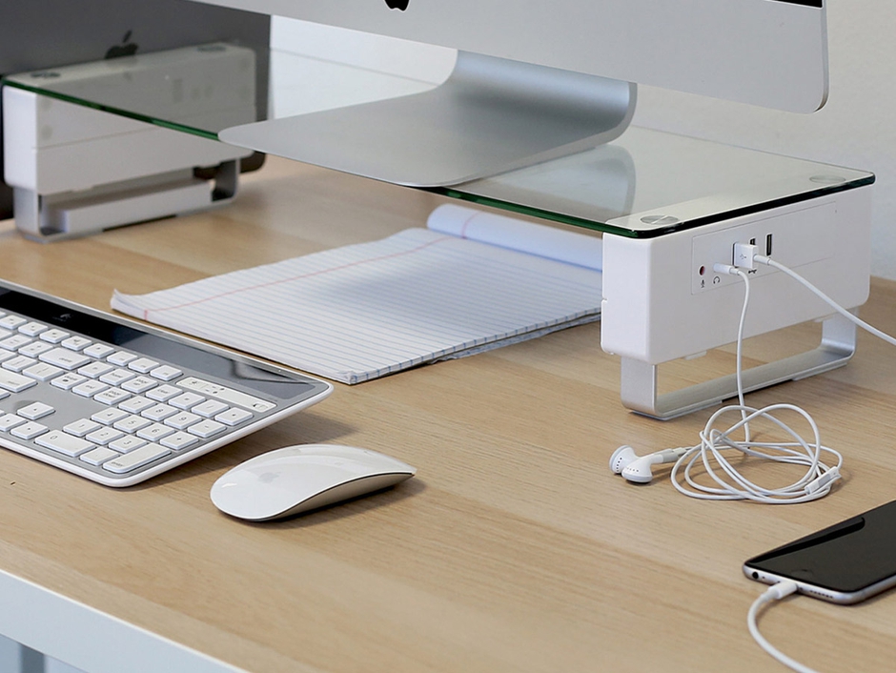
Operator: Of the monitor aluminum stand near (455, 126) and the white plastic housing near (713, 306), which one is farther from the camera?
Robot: The monitor aluminum stand
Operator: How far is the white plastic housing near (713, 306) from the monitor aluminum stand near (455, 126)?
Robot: Around 26.2 cm
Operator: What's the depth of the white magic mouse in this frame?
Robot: Around 97.3 cm
